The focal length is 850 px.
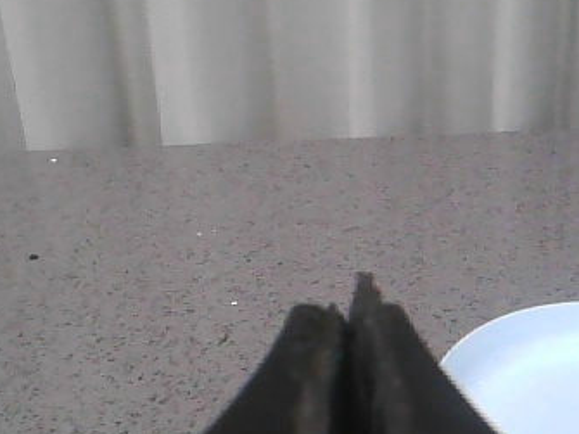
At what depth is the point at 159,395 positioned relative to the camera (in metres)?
0.456

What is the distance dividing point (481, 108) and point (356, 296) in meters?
0.670

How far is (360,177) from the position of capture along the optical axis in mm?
692

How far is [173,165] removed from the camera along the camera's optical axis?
2.453ft

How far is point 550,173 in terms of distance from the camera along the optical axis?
0.668 metres

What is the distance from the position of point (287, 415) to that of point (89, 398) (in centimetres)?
39.3

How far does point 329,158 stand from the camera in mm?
736

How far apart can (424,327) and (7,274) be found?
28.6 centimetres

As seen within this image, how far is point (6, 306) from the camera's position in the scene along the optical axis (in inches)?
21.81

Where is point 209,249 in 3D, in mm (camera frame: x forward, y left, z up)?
(598, 55, -23)

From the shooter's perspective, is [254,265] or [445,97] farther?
[445,97]

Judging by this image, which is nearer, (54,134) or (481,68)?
(481,68)

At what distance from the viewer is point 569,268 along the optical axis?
0.536 metres

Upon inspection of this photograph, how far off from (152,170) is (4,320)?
0.235 meters

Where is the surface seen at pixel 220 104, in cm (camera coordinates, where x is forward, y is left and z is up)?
(78.2, 6.3, 10.4)

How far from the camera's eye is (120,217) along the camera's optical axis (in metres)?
0.660

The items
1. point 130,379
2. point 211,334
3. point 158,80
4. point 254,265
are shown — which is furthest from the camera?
point 158,80

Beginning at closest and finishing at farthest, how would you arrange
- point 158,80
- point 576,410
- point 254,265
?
point 576,410 → point 254,265 → point 158,80

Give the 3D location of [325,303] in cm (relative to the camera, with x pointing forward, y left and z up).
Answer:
(52.1, -2.2, -5.3)

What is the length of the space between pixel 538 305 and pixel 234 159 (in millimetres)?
333

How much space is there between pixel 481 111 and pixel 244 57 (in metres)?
0.223

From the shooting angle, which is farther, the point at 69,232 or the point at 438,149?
the point at 438,149

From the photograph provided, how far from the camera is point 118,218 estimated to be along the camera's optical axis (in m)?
0.657
